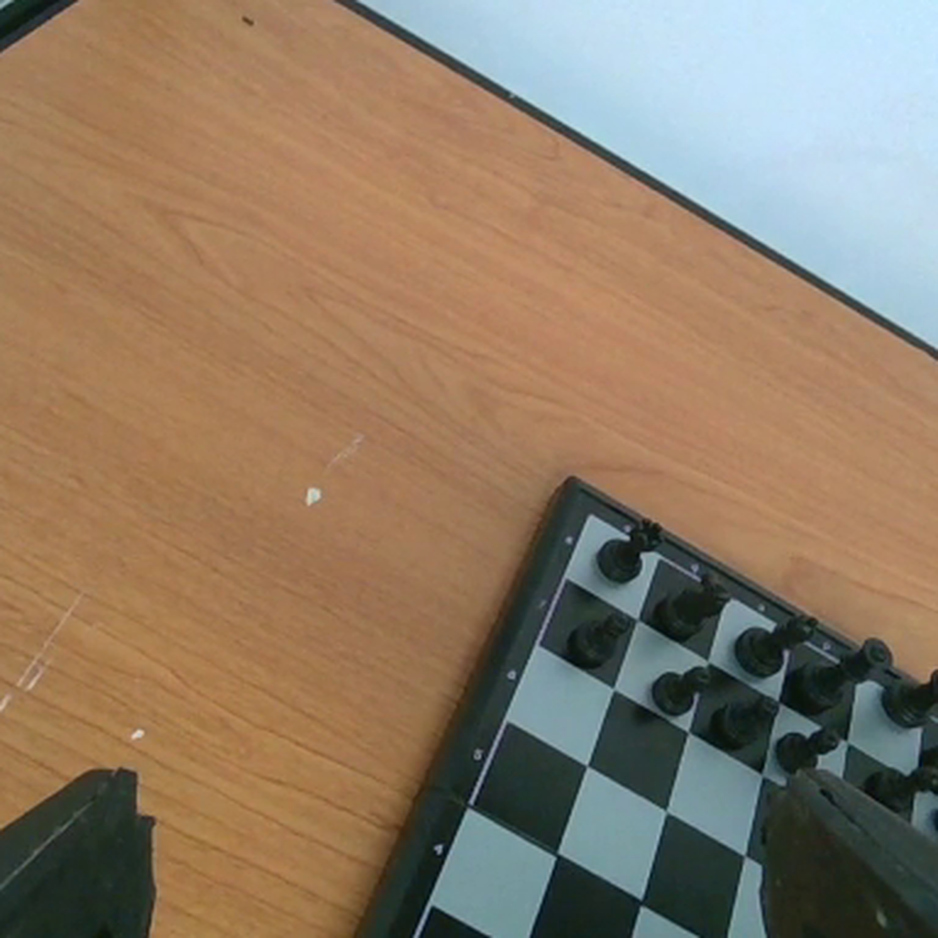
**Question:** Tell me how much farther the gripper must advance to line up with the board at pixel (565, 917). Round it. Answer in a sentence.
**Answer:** Depth-wise, along the approach, the board at pixel (565, 917) lies in front of the fingers by 14 centimeters.

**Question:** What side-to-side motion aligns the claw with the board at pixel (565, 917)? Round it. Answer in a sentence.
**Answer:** The arm's lateral step to align the jaws with the board at pixel (565, 917) is 3 centimeters to the right.

